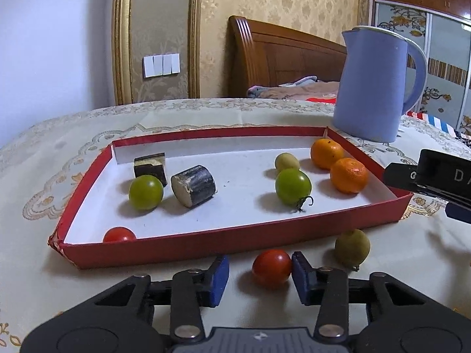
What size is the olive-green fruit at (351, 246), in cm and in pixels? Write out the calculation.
Physical size ≈ 2.9 cm
Opposite edges: (340, 263), (363, 231)
Apparent size = sqrt((363 - 340)^2 + (263 - 231)^2) = 39 px
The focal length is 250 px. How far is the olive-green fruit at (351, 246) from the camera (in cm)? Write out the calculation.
Depth = focal length * physical size / apparent size = 250 * 2.9 / 39 = 18.6 cm
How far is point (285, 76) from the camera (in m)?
1.385
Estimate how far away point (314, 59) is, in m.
1.591
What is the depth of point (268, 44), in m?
1.203
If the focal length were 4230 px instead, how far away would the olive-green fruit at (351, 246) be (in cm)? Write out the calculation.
Depth = focal length * physical size / apparent size = 4230 * 2.9 / 39 = 314.5 cm
